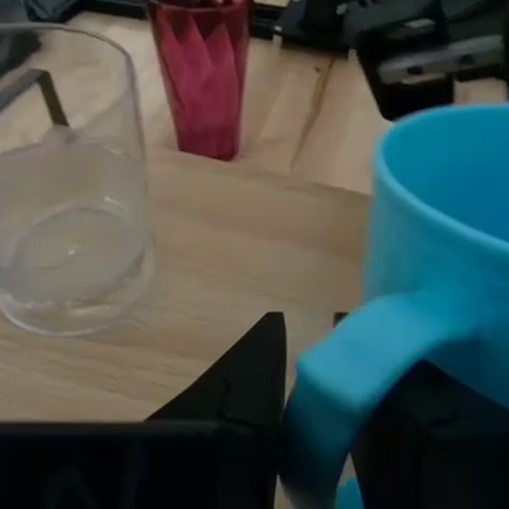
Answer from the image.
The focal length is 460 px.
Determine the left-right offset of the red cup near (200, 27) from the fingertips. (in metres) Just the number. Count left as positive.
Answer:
+0.07
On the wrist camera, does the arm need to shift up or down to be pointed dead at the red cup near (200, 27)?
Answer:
up
